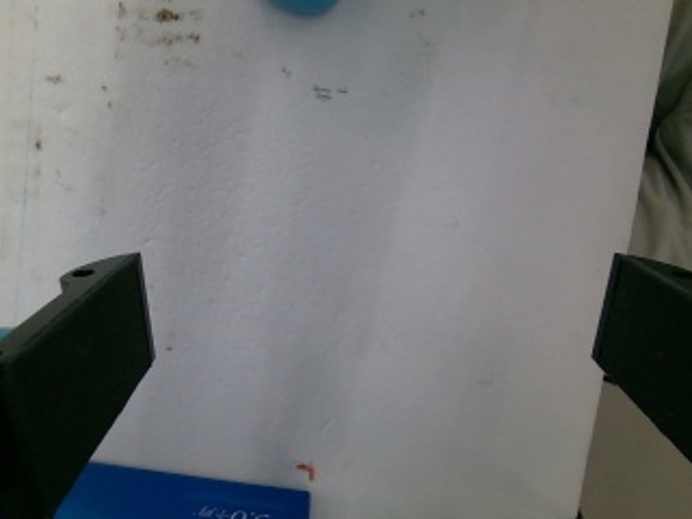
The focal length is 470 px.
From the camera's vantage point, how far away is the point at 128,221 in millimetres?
223

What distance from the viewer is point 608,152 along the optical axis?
0.236 m

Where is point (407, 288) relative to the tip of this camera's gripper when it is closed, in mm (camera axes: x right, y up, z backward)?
(24, -7, -121)

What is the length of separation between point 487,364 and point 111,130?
0.217 metres

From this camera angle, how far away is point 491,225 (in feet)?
0.770

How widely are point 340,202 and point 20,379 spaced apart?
180 mm

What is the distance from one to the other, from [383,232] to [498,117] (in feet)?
0.259

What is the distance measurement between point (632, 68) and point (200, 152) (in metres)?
0.215

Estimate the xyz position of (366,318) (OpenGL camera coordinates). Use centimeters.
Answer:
(1.0, -3.0, -23.4)

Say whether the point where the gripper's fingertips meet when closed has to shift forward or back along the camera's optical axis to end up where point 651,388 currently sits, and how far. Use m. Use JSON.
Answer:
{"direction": "back", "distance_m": 0.029}

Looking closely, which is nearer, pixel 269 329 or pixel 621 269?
pixel 621 269

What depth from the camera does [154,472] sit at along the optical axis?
0.232 m

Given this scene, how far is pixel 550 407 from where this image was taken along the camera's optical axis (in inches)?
9.61

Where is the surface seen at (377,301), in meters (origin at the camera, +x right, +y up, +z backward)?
(0.015, -0.021, -0.234)

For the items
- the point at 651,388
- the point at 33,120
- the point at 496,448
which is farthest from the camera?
the point at 496,448

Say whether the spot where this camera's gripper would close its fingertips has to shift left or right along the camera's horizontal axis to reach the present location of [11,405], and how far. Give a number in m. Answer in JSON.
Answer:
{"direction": "left", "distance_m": 0.048}

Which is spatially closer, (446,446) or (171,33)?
(171,33)

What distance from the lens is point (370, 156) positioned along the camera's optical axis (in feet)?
0.749

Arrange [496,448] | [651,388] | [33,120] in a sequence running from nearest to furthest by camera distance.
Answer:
[651,388], [33,120], [496,448]

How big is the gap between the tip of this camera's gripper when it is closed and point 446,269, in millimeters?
129

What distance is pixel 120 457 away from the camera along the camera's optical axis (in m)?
0.232

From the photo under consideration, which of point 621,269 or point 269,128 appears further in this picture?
point 269,128

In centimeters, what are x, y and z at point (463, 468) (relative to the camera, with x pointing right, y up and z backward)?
(6.1, -10.8, -24.4)

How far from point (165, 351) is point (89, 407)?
16.3 centimetres

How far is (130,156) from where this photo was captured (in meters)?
0.221

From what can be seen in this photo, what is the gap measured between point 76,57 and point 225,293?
132 mm

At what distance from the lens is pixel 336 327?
0.767 feet
